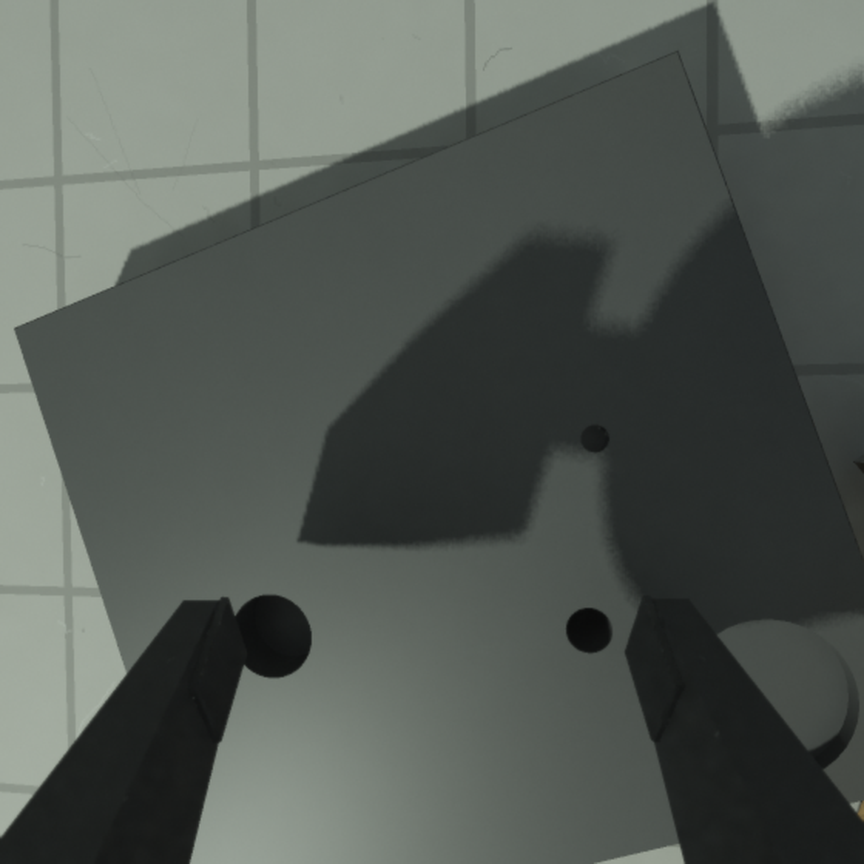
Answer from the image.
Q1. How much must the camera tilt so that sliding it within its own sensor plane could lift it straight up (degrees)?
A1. 82 degrees

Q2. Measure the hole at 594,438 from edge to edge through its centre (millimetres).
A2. 5mm

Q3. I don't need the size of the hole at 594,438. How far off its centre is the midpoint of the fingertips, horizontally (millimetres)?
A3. 43mm

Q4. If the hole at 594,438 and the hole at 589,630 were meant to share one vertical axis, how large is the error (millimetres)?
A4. 37mm

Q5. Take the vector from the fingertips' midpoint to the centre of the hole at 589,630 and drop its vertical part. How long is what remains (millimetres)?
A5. 29mm

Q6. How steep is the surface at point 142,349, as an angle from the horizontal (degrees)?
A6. 0 degrees

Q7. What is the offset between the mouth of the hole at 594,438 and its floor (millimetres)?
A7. 4mm

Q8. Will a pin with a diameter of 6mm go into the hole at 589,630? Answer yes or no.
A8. yes

